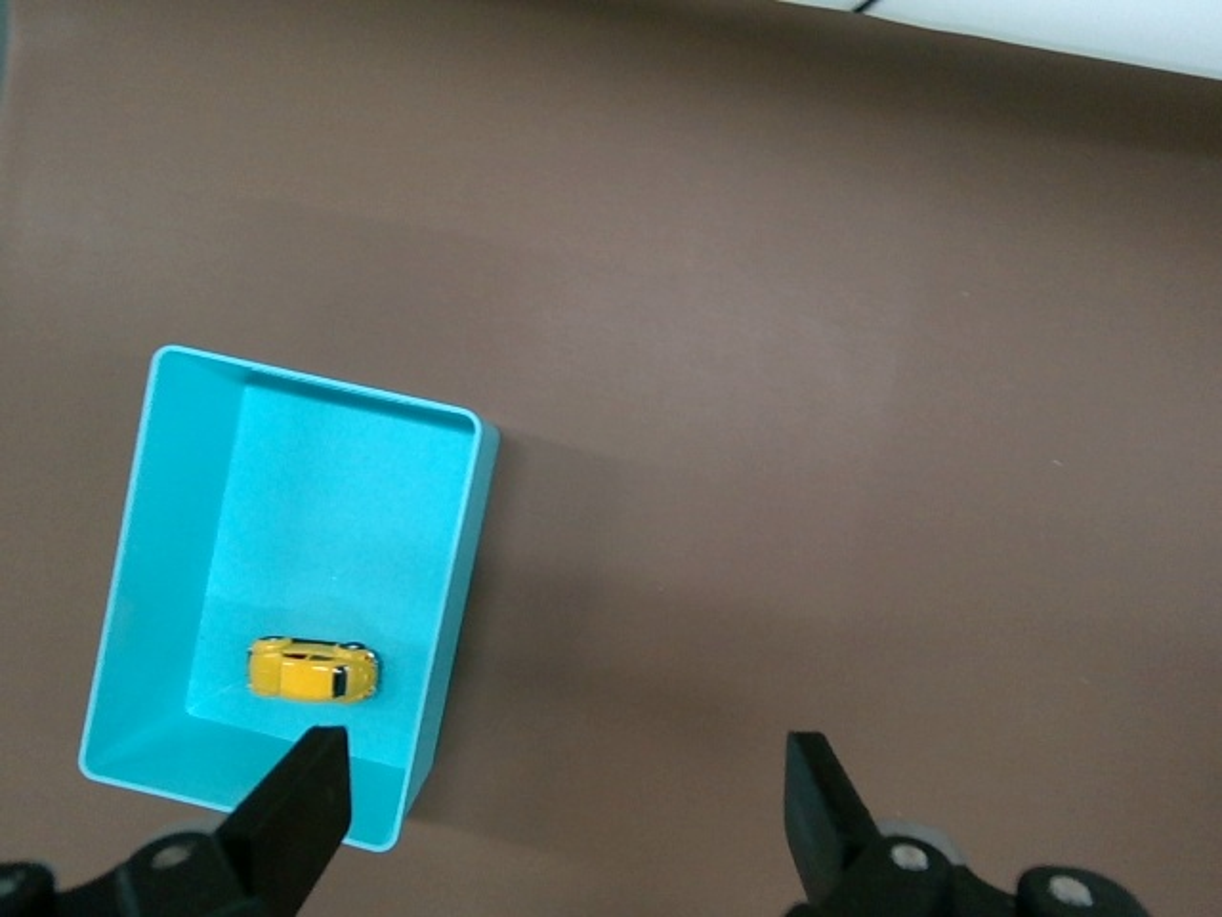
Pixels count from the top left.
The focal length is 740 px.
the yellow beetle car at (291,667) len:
0.099 metres
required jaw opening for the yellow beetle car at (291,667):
0.047 metres
